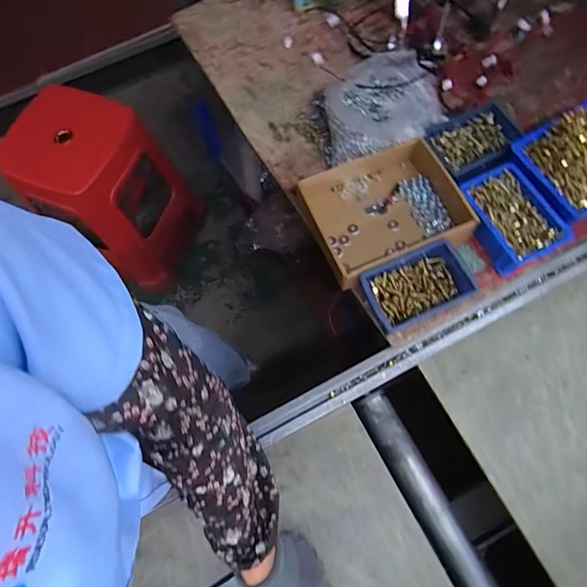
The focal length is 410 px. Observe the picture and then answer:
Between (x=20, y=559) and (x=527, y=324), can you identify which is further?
(x=527, y=324)

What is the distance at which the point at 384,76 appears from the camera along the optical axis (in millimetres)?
667

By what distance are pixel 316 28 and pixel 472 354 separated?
0.67 meters

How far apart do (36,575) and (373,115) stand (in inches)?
27.52

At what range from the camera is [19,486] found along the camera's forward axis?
0.506 feet

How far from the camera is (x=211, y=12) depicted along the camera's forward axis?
827mm

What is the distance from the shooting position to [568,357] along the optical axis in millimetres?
592

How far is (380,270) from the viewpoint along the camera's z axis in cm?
57.7

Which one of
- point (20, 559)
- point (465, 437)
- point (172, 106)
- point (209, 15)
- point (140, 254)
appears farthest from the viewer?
point (172, 106)

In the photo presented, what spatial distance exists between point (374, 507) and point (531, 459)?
0.722ft

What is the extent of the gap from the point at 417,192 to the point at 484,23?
14.87 inches

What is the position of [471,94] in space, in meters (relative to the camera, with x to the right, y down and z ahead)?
(0.320, -0.358, 0.736)

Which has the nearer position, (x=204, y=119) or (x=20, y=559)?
(x=20, y=559)

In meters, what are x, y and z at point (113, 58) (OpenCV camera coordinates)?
(-0.757, -0.986, 1.716)

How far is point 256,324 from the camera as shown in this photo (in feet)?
4.60

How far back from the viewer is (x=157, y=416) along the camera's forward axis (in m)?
0.27

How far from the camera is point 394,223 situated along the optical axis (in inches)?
25.45

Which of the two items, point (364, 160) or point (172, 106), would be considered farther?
point (172, 106)

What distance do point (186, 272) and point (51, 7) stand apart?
108.4cm

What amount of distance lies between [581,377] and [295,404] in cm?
40.6

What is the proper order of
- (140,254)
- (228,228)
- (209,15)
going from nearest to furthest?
1. (209,15)
2. (140,254)
3. (228,228)

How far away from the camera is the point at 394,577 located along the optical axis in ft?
1.70

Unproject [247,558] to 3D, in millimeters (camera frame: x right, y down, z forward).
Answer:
(-42, 247, 382)
